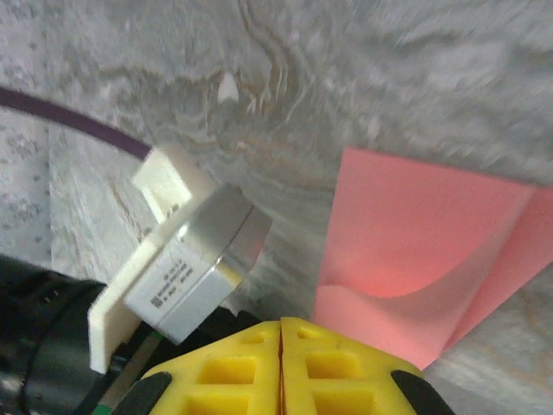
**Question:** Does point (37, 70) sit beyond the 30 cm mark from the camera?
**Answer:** Yes.

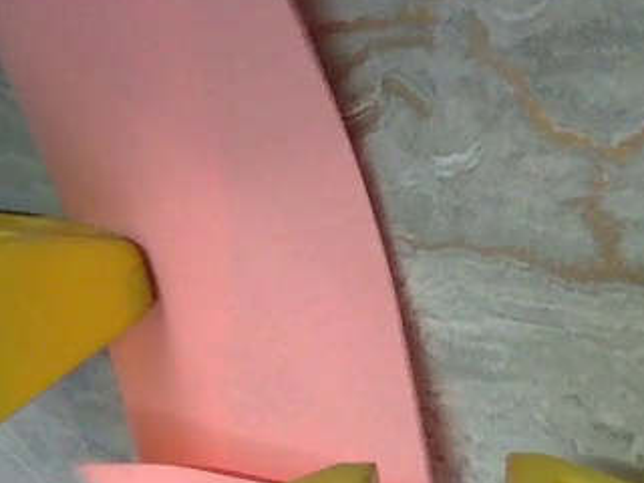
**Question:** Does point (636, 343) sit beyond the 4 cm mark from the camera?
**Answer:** Yes.

